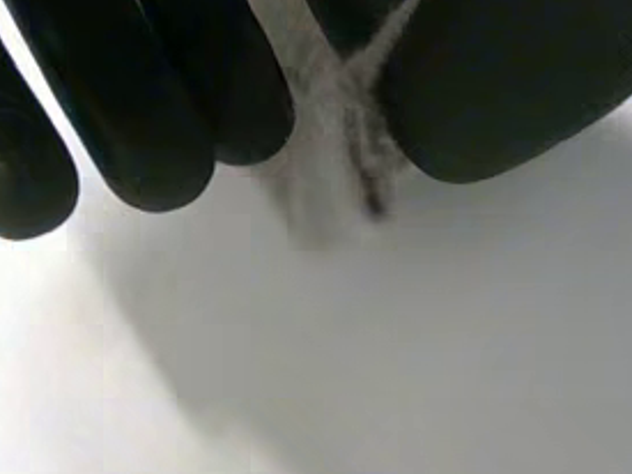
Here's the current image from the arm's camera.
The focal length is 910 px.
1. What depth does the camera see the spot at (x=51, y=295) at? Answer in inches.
Maybe 7.5 inches.
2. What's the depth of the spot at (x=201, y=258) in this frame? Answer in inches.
6.9 inches or so.
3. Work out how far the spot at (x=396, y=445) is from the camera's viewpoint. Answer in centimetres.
The spot at (x=396, y=445) sits about 14.6 centimetres away.
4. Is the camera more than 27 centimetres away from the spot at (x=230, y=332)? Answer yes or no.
no
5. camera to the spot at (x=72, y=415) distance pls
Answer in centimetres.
Looks like 17.5 centimetres.
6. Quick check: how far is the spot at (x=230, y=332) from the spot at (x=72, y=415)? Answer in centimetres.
They're about 3.7 centimetres apart.
